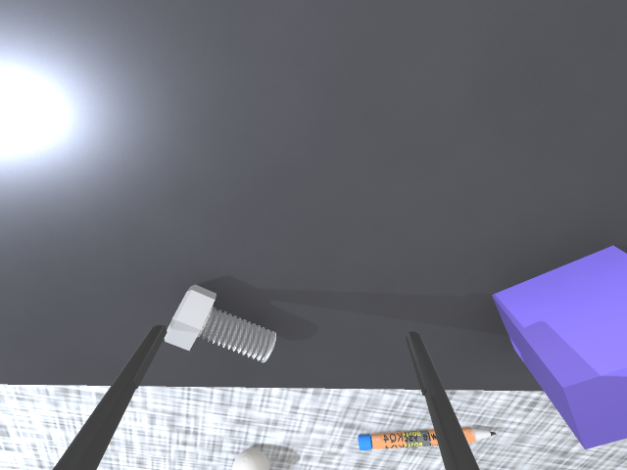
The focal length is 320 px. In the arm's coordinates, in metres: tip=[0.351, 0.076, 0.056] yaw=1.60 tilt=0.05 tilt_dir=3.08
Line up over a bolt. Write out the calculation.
Bolt: pixel (217, 327)
Going straight down, the gripper lands at: (290, 290)
Gap right in the picture ≈ -0.032 m
Gap up in the picture ≈ -0.009 m
Picture right, in the arm's axes = (cos(yaw), sin(yaw)) = (cos(1.60), sin(1.60)) = (-0.029, 1.000)
Picture up, in the arm's axes = (-sin(yaw), cos(yaw)) = (-1.000, -0.029)
Move = gap right · picture right + gap up · picture up = -0.032 · (-0.029, 1.000) + (-0.009) · (-1.000, -0.029) = (0.010, -0.032) m
Target = tip + move = (0.351, 0.076) + (0.010, -0.032) = (0.361, 0.044) m
Distance to move = √(0.010² + (-0.032)²) = 0.034 m
Lined up already (within 0.02 m)? 0.034 ≥ 0.02, so no
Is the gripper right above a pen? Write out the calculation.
Pen: pixel (412, 439)
Going straight down, the gripper lands at: (290, 290)
Gap right in the picture ≈ 0.078 m
Gap up in the picture ≈ -0.110 m
Picture right, in the arm's axes = (cos(yaw), sin(yaw)) = (cos(1.60), sin(1.60)) = (-0.029, 1.000)
Picture up, in the arm's axes = (-sin(yaw), cos(yaw)) = (-1.000, -0.029)
Move = gap right · picture right + gap up · picture up = 0.078 · (-0.029, 1.000) + (-0.110) · (-1.000, -0.029) = (0.108, 0.081) m
Target = tip + move = (0.351, 0.076) + (0.108, 0.081) = (0.459, 0.157) m
Distance to move = √(0.108² + 0.081²) = 0.135 m
Lined up (within 0.02 m)? 0.135 ≥ 0.02, so no
